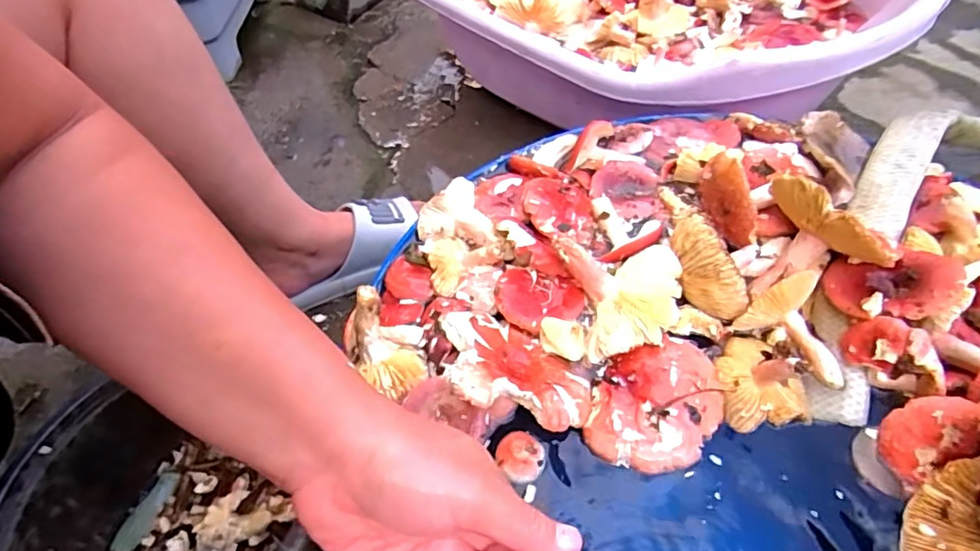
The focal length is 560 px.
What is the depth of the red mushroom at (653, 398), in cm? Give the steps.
Edges: (588, 415), (723, 415)
Real size: about 8.9 cm
Size in pixels = 723 - 588 = 135 px
Distance = focal length * real size / size in pixels = 560 * 8.9 / 135 = 36.9 cm
